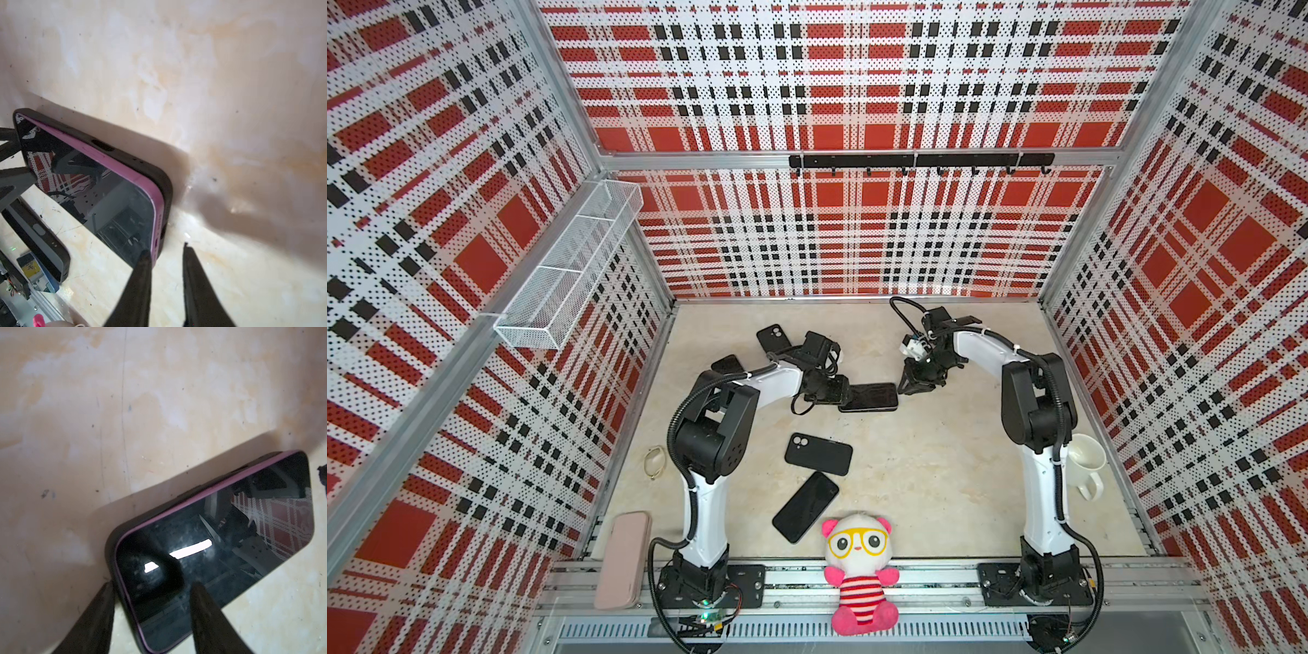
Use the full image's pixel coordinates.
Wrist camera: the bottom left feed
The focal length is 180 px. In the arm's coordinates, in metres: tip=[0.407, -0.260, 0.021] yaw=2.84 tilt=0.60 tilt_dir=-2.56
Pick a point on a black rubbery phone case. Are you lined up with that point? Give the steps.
Black rubbery phone case: pixel (108, 545)
Spot straight below the gripper: (150, 594)
Offset right in the image ≈ -0.019 m
Offset up in the image ≈ 0.024 m
Image right, in the arm's axes = (cos(yaw), sin(yaw)) = (cos(2.84), sin(2.84)) = (-0.955, 0.297)
Image up, in the arm's axes = (-sin(yaw), cos(yaw)) = (-0.297, -0.955)
Move = offset right * image right + offset up * image up = -0.019 * (-0.955, 0.297) + 0.024 * (-0.297, -0.955) = (0.011, -0.029) m
Goal = tip + move = (0.407, -0.260) + (0.011, -0.029) = (0.418, -0.289) m
Distance to move = sqrt(0.011^2 + (-0.029)^2) = 0.031 m
Lined up (within 0.02 m)? 0.031 >= 0.02, so no
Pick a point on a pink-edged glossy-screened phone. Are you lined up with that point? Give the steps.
Pink-edged glossy-screened phone: pixel (212, 539)
Spot straight below the gripper: (150, 594)
Offset right in the image ≈ 0.039 m
Offset up in the image ≈ 0.023 m
Image right, in the arm's axes = (cos(yaw), sin(yaw)) = (cos(2.84), sin(2.84)) = (-0.955, 0.297)
Image up, in the arm's axes = (-sin(yaw), cos(yaw)) = (-0.297, -0.955)
Move = offset right * image right + offset up * image up = 0.039 * (-0.955, 0.297) + 0.023 * (-0.297, -0.955) = (-0.044, -0.010) m
Goal = tip + move = (0.407, -0.260) + (-0.044, -0.010) = (0.363, -0.270) m
Distance to move = sqrt((-0.044)^2 + (-0.010)^2) = 0.045 m
Lined up (within 0.02 m)? 0.045 >= 0.02, so no
